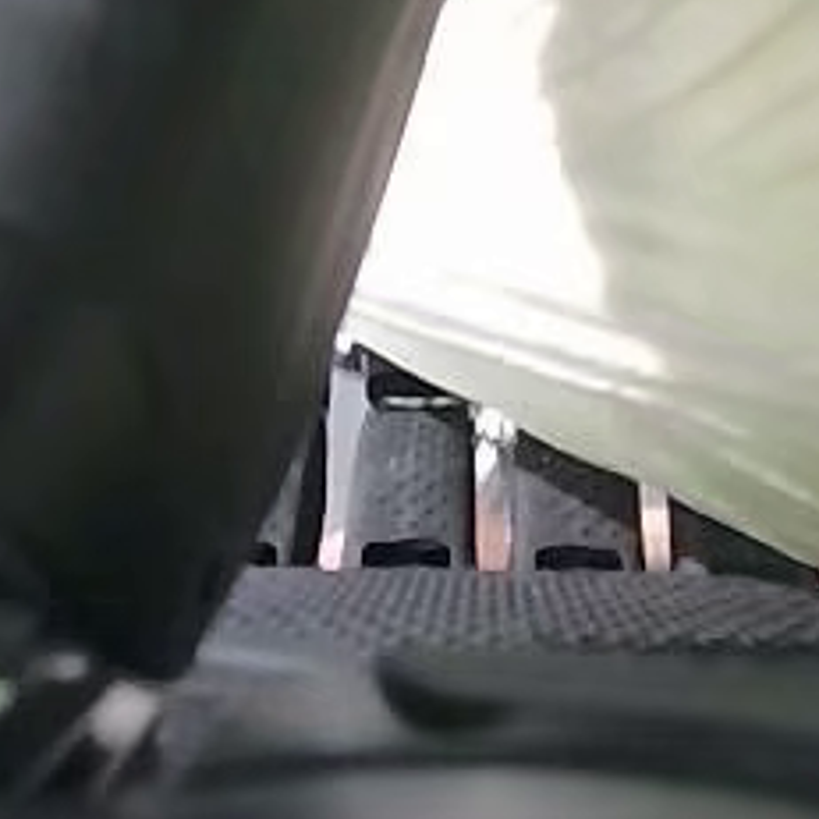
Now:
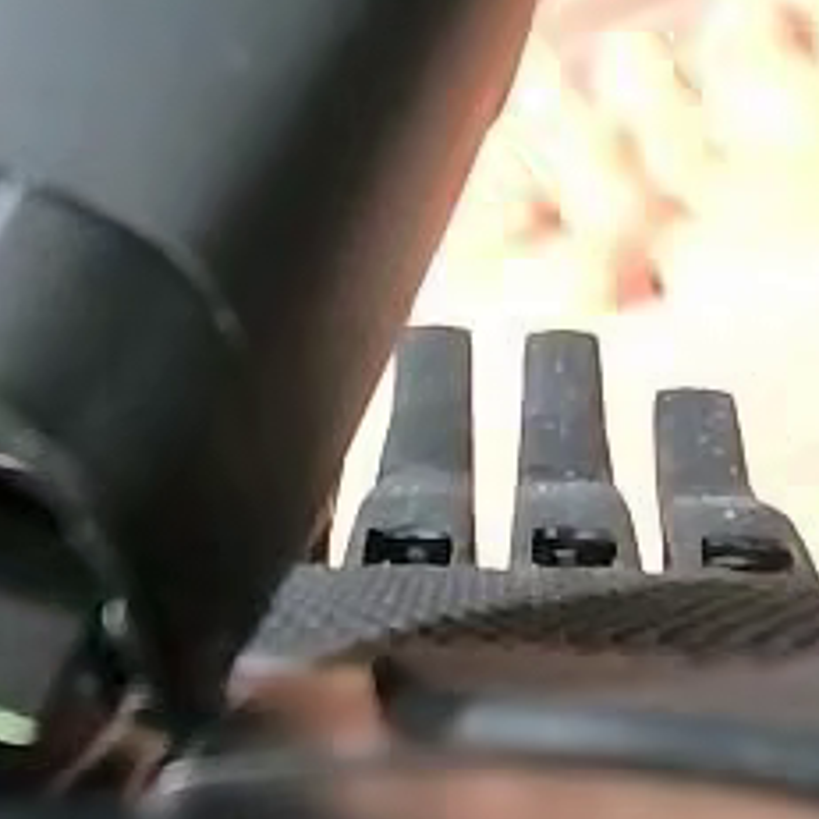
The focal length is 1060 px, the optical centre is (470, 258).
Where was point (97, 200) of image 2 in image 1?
moved
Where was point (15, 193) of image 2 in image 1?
moved
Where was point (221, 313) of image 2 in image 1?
on the gripper
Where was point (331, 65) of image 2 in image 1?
on the gripper
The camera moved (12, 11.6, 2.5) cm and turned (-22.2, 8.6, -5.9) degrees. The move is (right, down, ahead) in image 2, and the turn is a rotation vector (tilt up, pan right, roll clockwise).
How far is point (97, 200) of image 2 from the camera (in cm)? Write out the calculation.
Match in image 1: it moved, so can't triangulate
Estimated depth ≈ 5.3 cm
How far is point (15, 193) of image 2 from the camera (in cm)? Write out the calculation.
Match in image 1: it moved, so can't triangulate
Estimated depth ≈ 5.2 cm
